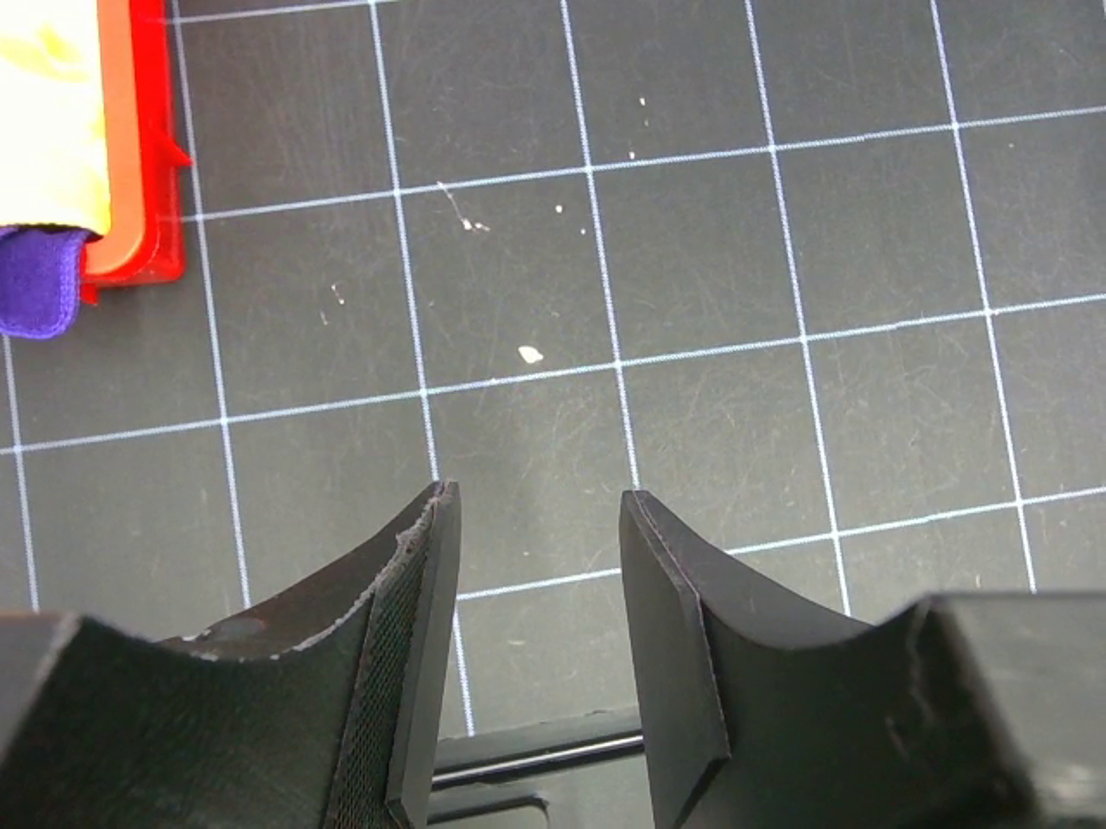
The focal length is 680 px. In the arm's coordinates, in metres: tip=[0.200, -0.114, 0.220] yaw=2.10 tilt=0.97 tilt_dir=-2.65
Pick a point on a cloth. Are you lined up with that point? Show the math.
Cloth: at (40, 258)
Going straight down, the gripper lands at: (520, 489)
Gap right in the image ≈ -0.192 m
Gap up in the image ≈ 0.091 m
Image right, in the arm's axes = (cos(yaw), sin(yaw)) = (cos(2.10), sin(2.10)) = (-0.505, 0.863)
Image up, in the arm's axes = (-sin(yaw), cos(yaw)) = (-0.863, -0.505)
Move = gap right × image right + gap up × image up = -0.192 × (-0.505, 0.863) + 0.091 × (-0.863, -0.505) = (0.018, -0.212) m
New position = tip + move = (0.200, -0.114) + (0.018, -0.212) = (0.218, -0.326) m
Length of the move = √(0.018² + (-0.212)²) = 0.213 m
Lined up (within 0.02 m)? 0.213 ≥ 0.02, so no
